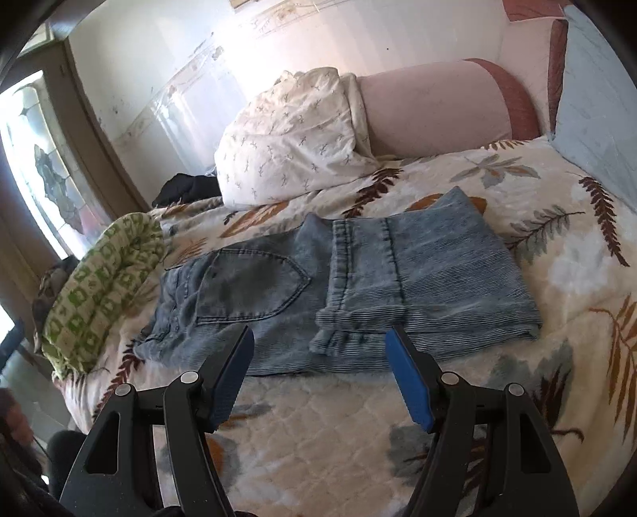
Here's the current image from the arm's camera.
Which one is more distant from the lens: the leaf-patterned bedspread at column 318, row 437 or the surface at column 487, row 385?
leaf-patterned bedspread at column 318, row 437
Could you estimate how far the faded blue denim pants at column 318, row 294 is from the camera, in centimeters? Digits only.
24.1
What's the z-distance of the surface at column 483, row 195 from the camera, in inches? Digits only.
10.6
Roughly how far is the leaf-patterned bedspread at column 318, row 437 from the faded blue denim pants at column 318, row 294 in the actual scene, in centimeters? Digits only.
13.6
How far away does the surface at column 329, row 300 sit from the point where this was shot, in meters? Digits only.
0.227
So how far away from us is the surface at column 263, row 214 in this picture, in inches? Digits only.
19.9
